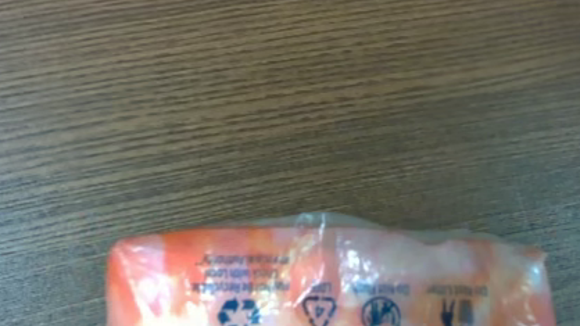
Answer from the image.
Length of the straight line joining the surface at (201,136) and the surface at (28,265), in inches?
2.9
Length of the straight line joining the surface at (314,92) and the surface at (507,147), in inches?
3.2
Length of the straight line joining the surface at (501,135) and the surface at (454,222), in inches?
1.7
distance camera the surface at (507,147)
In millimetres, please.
176
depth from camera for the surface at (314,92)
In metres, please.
0.179
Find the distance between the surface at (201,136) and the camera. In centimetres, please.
17.3
